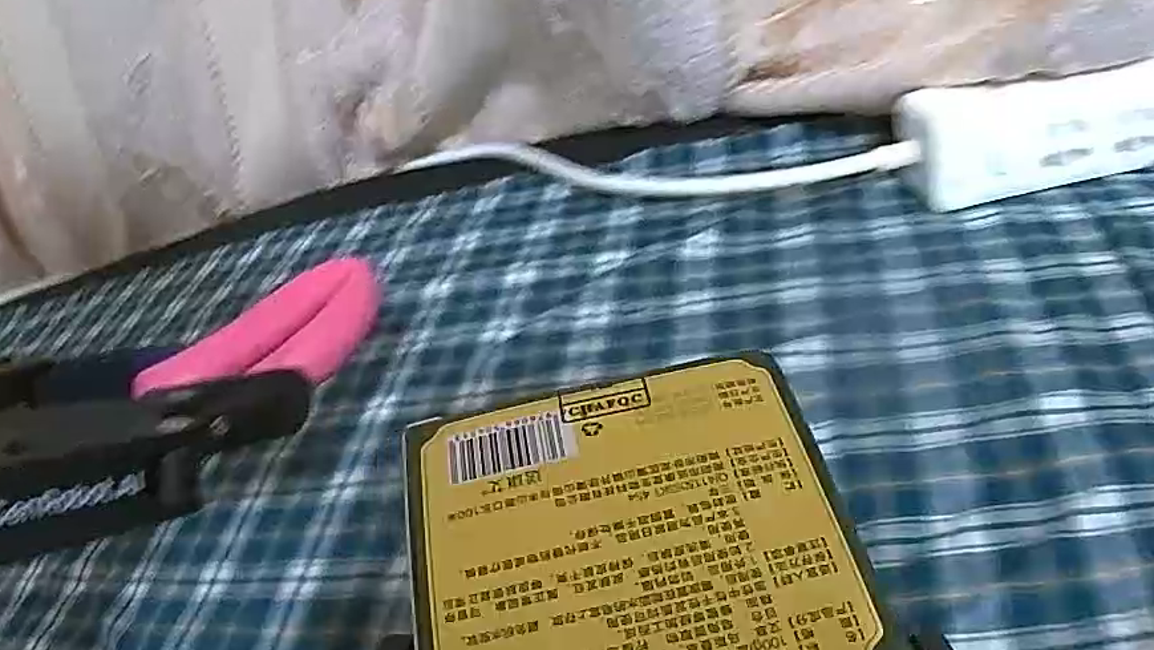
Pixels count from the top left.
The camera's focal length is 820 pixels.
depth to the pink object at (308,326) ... 0.215 m
